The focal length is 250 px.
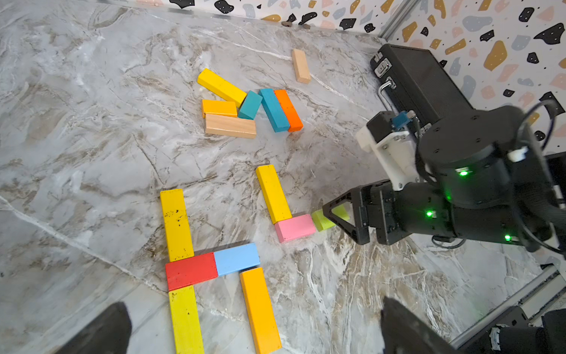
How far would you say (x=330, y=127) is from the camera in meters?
0.551

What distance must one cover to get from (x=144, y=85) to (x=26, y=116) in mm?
164

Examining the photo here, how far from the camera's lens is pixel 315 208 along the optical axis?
0.444m

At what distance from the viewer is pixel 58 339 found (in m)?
0.235

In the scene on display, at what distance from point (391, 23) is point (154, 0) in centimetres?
72.1

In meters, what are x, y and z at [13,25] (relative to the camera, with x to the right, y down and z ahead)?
(-0.425, -0.224, 0.347)

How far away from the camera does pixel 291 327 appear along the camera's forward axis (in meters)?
0.343

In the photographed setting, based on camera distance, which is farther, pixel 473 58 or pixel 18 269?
pixel 473 58

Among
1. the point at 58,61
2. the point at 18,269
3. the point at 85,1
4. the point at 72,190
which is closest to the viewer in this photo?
the point at 18,269

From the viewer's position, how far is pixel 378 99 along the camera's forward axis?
2.214ft

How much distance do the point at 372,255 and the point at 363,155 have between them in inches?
7.68

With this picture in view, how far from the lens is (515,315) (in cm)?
52.2

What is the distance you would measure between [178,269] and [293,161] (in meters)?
0.259

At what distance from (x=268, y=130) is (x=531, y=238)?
0.357 metres

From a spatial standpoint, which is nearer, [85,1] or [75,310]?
[75,310]

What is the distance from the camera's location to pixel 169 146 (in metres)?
0.374

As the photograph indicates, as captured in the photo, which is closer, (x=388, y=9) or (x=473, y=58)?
(x=473, y=58)

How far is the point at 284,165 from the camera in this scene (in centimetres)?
45.6

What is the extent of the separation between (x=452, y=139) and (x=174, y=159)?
13.26 inches

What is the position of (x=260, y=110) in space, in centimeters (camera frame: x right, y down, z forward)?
(-4.6, -12.0, 48.7)

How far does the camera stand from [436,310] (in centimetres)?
46.1

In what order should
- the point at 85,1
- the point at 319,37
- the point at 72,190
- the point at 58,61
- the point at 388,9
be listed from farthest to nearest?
the point at 388,9 → the point at 319,37 → the point at 85,1 → the point at 58,61 → the point at 72,190

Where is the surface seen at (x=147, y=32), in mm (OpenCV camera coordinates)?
(-262, -260, 452)
